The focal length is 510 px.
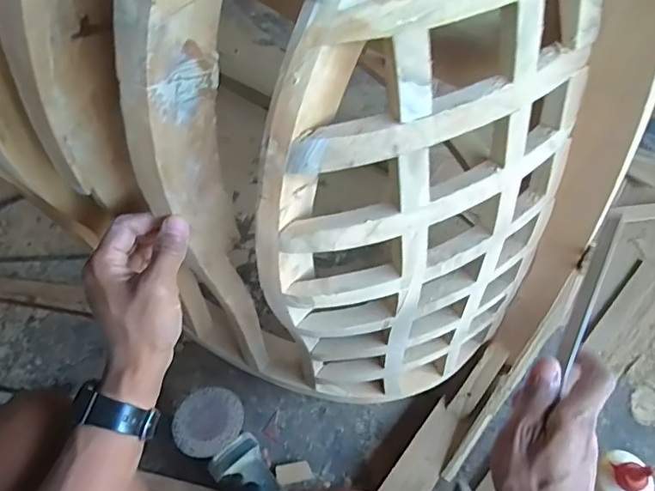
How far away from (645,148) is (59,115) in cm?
113.5

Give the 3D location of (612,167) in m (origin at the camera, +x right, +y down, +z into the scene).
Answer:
(0.242, -0.066, 0.438)

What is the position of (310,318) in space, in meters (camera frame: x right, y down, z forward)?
(-0.016, 0.070, 0.498)

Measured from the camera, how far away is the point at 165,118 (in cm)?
34.2

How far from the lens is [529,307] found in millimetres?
655

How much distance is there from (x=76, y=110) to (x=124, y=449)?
246mm

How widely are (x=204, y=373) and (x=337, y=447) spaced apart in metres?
0.241

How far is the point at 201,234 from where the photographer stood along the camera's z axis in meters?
0.429

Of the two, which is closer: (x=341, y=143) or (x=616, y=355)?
(x=341, y=143)

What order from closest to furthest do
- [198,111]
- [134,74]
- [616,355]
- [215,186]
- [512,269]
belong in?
[134,74]
[198,111]
[215,186]
[512,269]
[616,355]

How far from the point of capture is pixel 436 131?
0.345 meters

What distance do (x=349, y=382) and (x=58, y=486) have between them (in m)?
0.371

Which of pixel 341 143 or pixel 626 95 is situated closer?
pixel 341 143

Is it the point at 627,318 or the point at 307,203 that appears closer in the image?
the point at 307,203

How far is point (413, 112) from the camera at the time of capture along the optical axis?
33.1 cm

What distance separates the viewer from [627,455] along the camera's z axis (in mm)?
597

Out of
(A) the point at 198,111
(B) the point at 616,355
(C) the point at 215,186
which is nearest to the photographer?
(A) the point at 198,111

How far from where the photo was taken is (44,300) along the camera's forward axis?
894 mm

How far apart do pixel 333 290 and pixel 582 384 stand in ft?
0.654

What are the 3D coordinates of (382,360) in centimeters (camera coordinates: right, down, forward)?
(6.4, 13.6, 60.5)

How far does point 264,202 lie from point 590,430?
273 millimetres

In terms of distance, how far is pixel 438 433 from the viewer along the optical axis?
0.740m

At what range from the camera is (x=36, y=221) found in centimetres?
95.8
